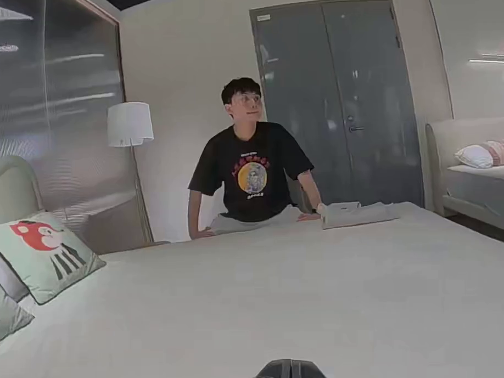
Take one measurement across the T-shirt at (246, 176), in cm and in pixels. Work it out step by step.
Real span: about 52.5 cm
Edges: (226, 208), (279, 124)
Span in pixels = sqrt((279 - 226)^2 + (208 - 124)^2) = 99 px
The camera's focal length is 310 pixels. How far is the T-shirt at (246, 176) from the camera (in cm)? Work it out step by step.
Depth = focal length * real span / span in pixels = 310 * 52.5 / 99 = 164.4 cm
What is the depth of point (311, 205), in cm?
160.2
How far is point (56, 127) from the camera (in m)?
1.64
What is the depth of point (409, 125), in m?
2.88
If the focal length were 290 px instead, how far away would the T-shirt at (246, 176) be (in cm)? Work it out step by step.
Depth = focal length * real span / span in pixels = 290 * 52.5 / 99 = 153.8 cm
